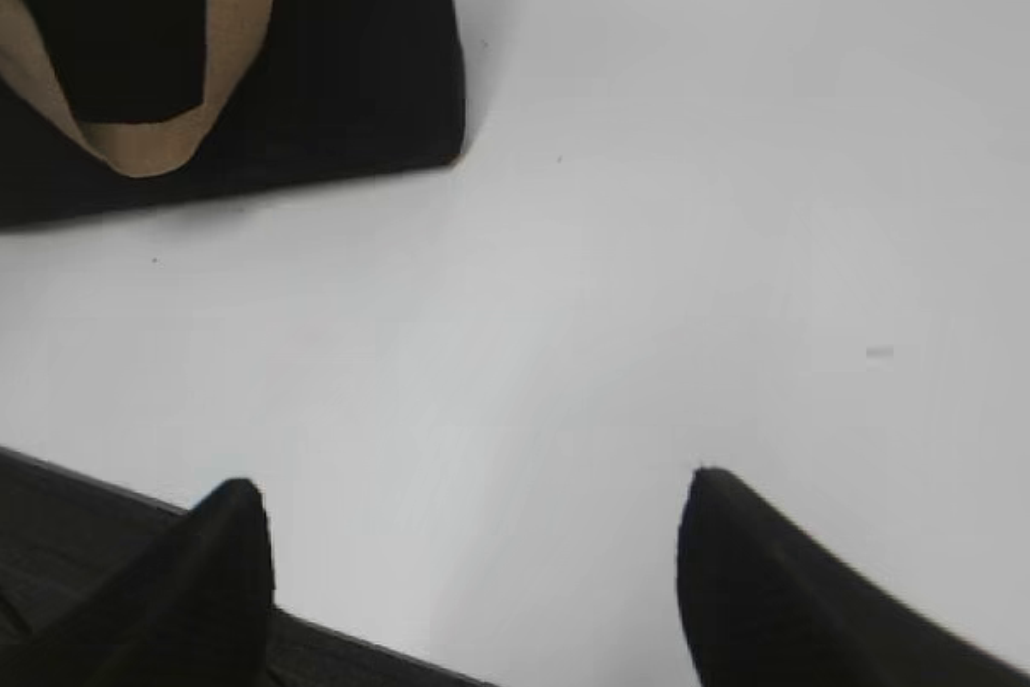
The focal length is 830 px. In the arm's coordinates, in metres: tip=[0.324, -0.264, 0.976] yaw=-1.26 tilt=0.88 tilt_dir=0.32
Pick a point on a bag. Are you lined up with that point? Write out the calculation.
Bag: at (282, 92)
Going straight down, the gripper lands at: (478, 683)
Gap right in the picture ≈ -0.076 m
Gap up in the picture ≈ 0.218 m
Picture right, in the arm's axes = (cos(yaw), sin(yaw)) = (cos(-1.26), sin(-1.26)) = (0.306, -0.952)
Picture up, in the arm's axes = (-sin(yaw), cos(yaw)) = (0.952, 0.306)
Move = gap right × picture right + gap up × picture up = -0.076 × (0.306, -0.952) + 0.218 × (0.952, 0.306) = (0.184, 0.139) m
New position = tip + move = (0.324, -0.264) + (0.184, 0.139) = (0.508, -0.125) m
Distance to move = √(0.184² + 0.139²) = 0.231 m
Lined up (within 0.02 m)? 0.231 ≥ 0.02, so no
